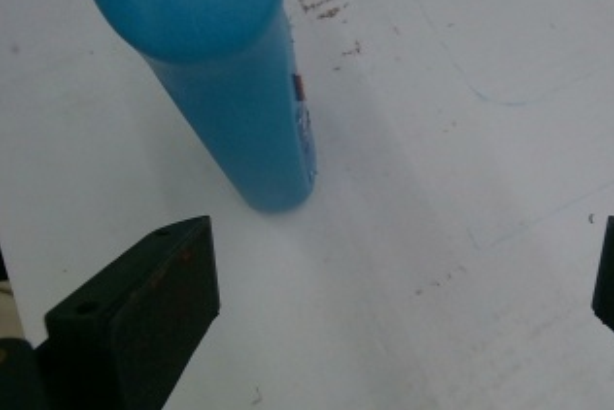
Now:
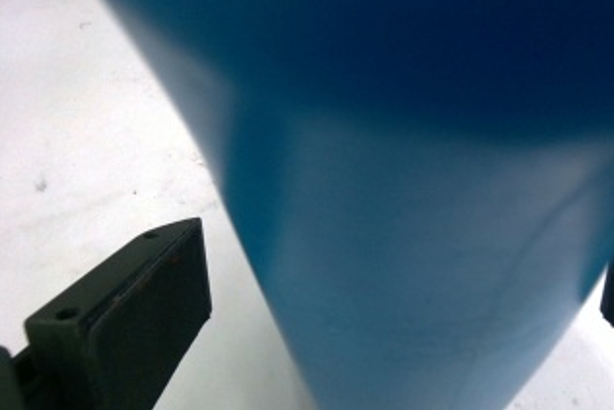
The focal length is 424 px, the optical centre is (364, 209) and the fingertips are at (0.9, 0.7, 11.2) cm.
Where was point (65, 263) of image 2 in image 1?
[56, 105]
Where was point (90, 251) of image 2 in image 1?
[72, 96]
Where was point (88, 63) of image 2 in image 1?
out of view
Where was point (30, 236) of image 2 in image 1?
[21, 87]
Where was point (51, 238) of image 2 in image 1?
[39, 88]
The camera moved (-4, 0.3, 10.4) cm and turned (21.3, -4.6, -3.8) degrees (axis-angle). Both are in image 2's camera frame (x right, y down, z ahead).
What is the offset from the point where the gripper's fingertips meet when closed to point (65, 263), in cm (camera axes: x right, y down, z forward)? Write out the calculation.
Same point in image 1: (56, 105)
Lens distortion: small
With the camera's turn undone = (56, 105) rotated by (-21.3, 4.6, 3.8) degrees = (115, 249)
Disparity in x = 115 − 65 = 50 px
Pixels from centre = 115 − 364 = -249 px
Depth = (focal length × move right − pixels from centre × move ahead) ÷ disparity = (424 × (-4) − (-249) × 10.4) ÷ 50 = (-1696 − (-2589.6)) ÷ 50 = 893.6 ÷ 50 = 17.9 cm
Right of the camera ≈ -12.8 cm
Down from the camera ≈ 2.3 cm
From the fingertips = (right, down, depth) − fingertips = (-12.8, 2.3, 17.9) − (0.9, 0.7, 11.2) = (-13.7, 1.6, 6.7) cm
Between the fingers? no
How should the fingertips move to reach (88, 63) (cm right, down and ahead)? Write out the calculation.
Same point in image 1: out of view, so can't triangulate
Depth by eye ≈ 26.9 cm
Right of the camera ≈ -17.7 cm
Down from the camera ≈ -9.4 cm
From the fingertips = (right, down, depth) − fingertips = (-17.7, -9.4, 26.9) − (0.9, 0.7, 11.2) = (-18.6, -10.1, 15.7) cm
Between the fingers? no
